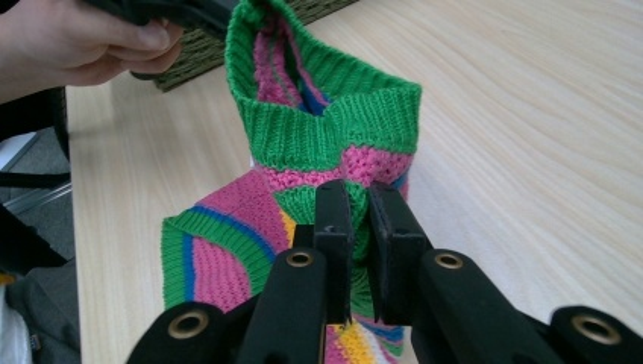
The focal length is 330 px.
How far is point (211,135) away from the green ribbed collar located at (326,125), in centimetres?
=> It's about 20.8 cm.
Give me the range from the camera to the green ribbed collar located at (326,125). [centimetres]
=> I'd say 12.8 cm.
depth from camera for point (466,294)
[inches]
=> I'd say 2.3 in.
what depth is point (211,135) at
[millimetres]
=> About 306 mm.
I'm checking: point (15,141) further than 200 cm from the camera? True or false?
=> False.
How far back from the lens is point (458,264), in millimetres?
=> Approximately 67 mm.
